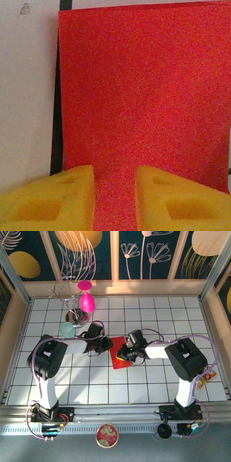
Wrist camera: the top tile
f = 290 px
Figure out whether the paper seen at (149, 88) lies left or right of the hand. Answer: Easy: right.
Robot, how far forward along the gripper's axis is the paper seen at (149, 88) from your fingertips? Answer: It's 18 mm.
